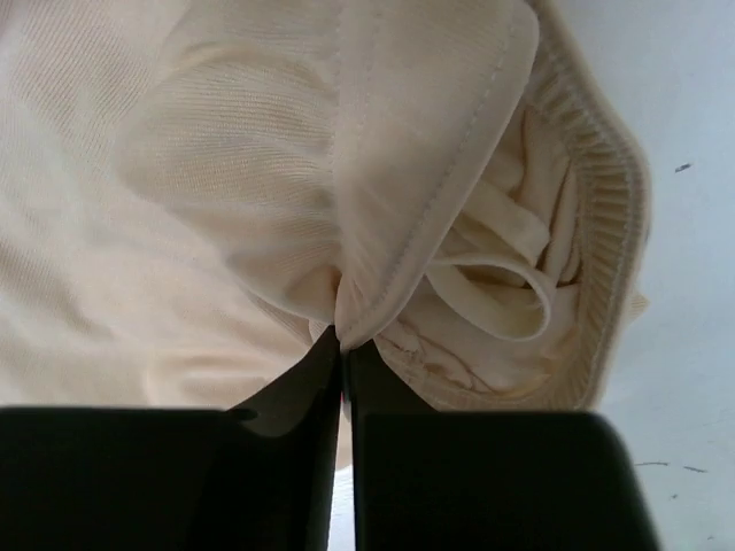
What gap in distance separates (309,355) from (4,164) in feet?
0.385

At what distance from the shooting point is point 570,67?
4.49 inches

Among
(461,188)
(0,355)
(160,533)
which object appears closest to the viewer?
(160,533)

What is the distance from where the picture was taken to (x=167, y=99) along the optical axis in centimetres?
12.3

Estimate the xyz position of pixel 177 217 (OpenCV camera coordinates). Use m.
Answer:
(-0.061, -0.021, 0.144)

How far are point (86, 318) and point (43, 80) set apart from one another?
86 millimetres

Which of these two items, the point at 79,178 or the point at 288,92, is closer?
the point at 288,92

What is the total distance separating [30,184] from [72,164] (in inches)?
0.71

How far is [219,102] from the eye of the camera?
121mm

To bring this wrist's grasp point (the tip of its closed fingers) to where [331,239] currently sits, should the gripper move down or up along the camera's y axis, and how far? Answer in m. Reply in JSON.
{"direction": "up", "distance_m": 0.030}

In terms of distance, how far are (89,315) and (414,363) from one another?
125 mm

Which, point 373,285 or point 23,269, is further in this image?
point 23,269

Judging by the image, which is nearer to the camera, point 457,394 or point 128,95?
point 128,95

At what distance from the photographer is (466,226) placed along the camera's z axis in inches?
5.37

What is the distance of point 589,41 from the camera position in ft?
0.376

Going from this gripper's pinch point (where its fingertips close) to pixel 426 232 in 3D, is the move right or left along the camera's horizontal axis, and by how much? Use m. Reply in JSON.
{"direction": "right", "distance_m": 0.022}

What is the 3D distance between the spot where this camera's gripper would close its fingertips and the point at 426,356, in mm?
31

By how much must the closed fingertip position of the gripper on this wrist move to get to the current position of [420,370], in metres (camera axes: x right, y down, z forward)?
(0.025, 0.015, 0.010)

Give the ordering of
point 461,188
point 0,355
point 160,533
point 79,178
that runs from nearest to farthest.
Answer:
1. point 160,533
2. point 461,188
3. point 79,178
4. point 0,355

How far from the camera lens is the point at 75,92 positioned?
127 mm

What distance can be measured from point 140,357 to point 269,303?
7.1cm

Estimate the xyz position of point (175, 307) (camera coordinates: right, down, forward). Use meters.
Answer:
(-0.071, 0.009, 0.166)

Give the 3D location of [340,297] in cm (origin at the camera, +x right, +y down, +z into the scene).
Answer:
(-0.8, 0.5, 13.7)

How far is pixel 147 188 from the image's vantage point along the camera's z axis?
0.139m

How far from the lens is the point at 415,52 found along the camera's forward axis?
10.9 cm

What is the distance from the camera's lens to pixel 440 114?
0.112 metres
